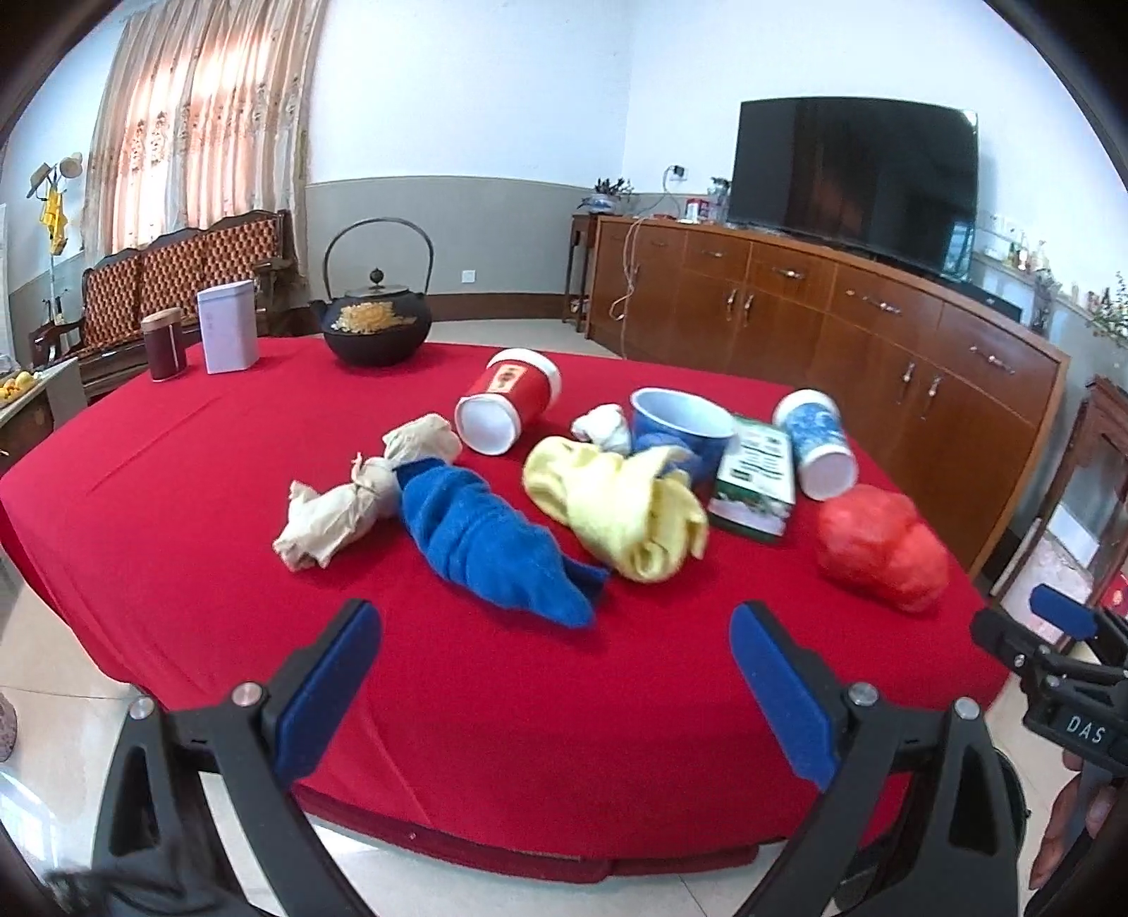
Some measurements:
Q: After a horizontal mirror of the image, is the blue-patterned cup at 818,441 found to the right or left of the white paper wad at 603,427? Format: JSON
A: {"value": "left"}
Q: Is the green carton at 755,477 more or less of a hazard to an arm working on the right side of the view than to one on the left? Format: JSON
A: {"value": "more"}
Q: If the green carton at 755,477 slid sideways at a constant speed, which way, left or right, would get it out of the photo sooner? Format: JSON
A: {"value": "right"}
